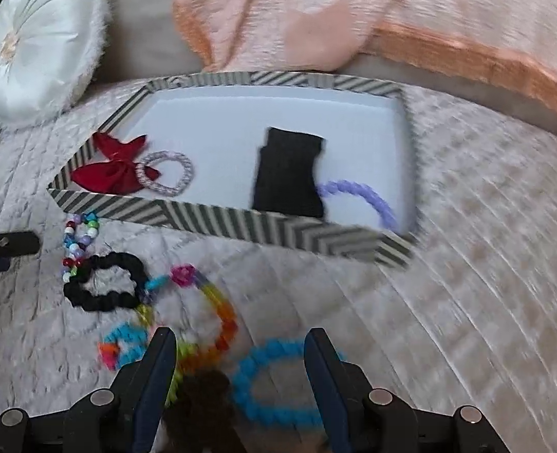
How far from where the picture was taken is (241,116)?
35.3 centimetres

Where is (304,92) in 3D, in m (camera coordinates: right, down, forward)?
(0.035, -0.163, 0.364)

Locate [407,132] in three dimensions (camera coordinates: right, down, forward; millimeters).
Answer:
(125, -91, 278)

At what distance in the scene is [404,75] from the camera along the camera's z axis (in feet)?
1.32

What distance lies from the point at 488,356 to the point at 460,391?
0.109 ft

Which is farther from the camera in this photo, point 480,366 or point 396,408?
point 480,366

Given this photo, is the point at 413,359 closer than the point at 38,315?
Yes

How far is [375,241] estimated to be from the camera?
19.6 cm

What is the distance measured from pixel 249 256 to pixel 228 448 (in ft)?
0.44

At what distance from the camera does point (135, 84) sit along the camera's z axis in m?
0.53

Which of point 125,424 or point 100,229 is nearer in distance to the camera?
point 125,424

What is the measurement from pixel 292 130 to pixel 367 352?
0.23 m

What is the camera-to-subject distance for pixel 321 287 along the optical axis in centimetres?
20.8

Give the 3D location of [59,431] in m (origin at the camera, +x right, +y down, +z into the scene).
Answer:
(-0.055, 0.052, 0.054)

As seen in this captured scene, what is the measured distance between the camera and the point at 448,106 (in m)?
0.36

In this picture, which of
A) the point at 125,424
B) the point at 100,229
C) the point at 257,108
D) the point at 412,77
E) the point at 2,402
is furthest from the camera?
the point at 412,77

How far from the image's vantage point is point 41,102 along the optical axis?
429mm

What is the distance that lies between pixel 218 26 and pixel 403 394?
0.52 metres

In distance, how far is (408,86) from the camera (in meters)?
0.40

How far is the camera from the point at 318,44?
0.39 meters

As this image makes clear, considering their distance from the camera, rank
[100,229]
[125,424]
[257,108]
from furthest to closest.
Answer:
[257,108] > [100,229] > [125,424]

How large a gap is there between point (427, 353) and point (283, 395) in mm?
93

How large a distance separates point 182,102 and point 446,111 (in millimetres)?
350
